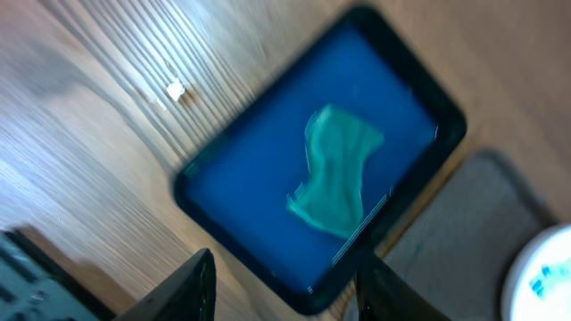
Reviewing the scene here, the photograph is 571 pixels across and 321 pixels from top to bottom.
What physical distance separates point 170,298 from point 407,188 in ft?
0.991

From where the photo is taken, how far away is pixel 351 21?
319 mm

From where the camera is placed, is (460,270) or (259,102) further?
(460,270)

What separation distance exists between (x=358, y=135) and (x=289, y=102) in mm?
79

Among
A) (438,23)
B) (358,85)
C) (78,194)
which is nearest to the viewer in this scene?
(78,194)

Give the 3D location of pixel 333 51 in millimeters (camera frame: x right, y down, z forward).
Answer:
(52, -121, 318)

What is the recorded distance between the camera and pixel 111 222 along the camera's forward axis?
262 mm

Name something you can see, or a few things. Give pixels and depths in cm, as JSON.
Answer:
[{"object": "tray", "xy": [459, 236], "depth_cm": 35.0}, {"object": "sponge", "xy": [335, 174], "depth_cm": 28.5}, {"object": "smeared plate", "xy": [545, 273], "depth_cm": 36.8}]

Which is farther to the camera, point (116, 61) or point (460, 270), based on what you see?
point (460, 270)

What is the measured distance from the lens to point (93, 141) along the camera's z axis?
0.260 m

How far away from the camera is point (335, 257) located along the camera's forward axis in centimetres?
30.9

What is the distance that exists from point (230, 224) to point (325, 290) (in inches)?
4.78

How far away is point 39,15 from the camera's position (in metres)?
0.254

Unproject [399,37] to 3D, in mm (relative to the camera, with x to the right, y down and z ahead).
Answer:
(117, -127, 297)

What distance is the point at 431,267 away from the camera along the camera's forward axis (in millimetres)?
338

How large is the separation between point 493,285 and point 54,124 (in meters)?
0.514

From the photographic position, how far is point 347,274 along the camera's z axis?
306 mm

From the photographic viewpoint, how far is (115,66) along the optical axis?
26.6 cm
